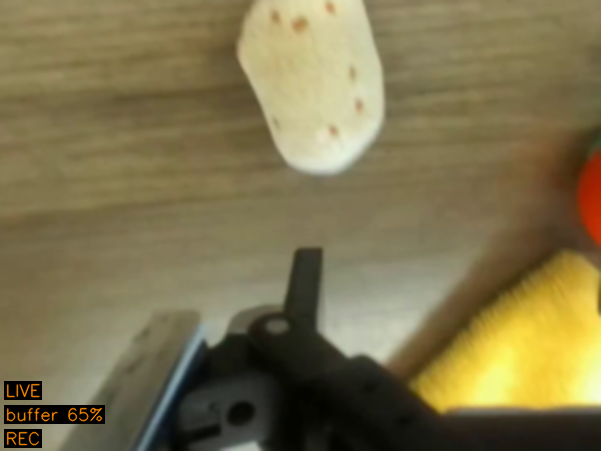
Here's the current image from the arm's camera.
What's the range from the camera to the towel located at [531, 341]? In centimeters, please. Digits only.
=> 22.8
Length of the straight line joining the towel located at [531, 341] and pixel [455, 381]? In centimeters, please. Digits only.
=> 3.3
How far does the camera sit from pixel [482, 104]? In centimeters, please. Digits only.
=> 20.3
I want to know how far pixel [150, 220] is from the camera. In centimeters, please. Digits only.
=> 21.2
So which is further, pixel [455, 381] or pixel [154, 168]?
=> pixel [455, 381]
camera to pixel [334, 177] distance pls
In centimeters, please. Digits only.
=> 21.0
